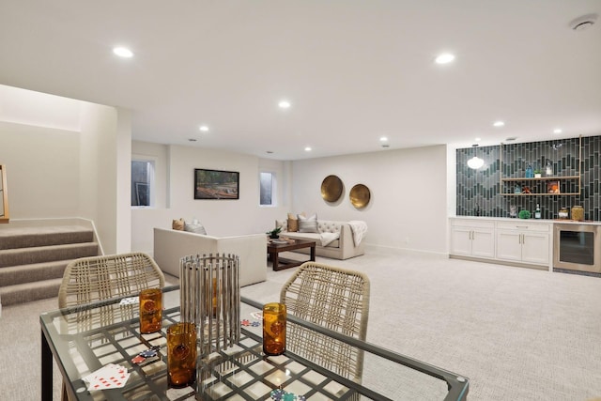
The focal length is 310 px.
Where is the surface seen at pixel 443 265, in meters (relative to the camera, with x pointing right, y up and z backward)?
(2.67, -1.21, -5.85)

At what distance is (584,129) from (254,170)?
6596mm

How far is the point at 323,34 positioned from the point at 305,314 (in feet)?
5.87

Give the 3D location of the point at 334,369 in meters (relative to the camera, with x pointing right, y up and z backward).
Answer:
(0.14, -0.67, -1.24)

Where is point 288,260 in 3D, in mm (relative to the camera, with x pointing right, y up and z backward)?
(-230, -1179, -6164)

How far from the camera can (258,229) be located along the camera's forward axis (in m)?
8.34

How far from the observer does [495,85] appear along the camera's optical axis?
3.05m

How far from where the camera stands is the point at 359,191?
7.73 meters

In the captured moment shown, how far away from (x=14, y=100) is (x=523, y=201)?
9188 millimetres

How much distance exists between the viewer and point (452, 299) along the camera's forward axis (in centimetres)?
391

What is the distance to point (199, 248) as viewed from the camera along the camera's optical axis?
4.31 m

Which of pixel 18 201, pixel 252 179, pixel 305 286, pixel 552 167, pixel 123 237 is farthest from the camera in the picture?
pixel 252 179

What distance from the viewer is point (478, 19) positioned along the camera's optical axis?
6.34 feet

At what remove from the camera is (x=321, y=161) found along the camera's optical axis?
853 centimetres

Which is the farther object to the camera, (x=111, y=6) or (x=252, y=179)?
(x=252, y=179)

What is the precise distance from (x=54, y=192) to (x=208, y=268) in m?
5.69

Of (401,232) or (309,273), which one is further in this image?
(401,232)

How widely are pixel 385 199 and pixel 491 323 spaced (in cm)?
430

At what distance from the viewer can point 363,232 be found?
6.82 metres

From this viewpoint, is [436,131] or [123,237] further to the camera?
[436,131]

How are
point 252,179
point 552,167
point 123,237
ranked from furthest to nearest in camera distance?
point 252,179 → point 552,167 → point 123,237

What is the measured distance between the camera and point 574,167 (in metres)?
5.68

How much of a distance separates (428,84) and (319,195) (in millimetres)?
5710
